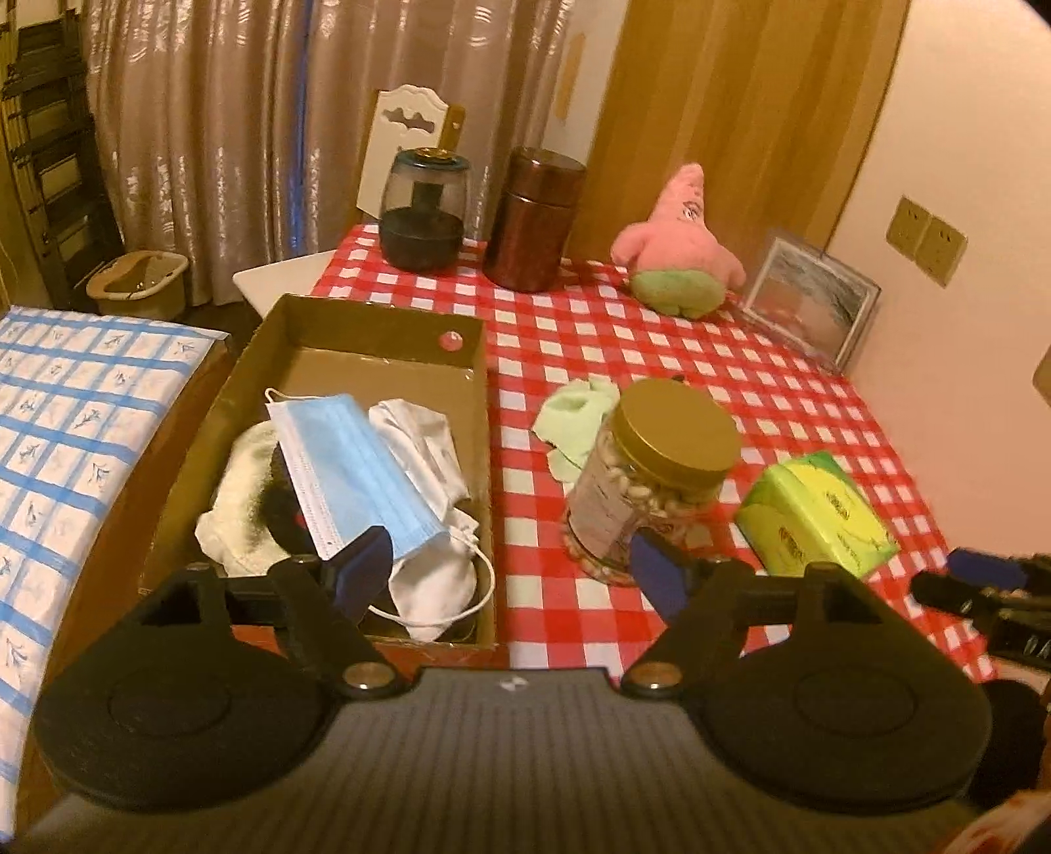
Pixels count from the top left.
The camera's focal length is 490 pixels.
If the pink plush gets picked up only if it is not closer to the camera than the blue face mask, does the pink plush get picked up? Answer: Yes
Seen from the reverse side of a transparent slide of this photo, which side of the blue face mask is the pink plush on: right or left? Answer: Left
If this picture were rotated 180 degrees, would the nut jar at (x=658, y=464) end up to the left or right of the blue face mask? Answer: Left
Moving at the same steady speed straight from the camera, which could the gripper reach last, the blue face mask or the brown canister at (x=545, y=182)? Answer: The brown canister
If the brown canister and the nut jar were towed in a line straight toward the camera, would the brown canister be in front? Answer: No
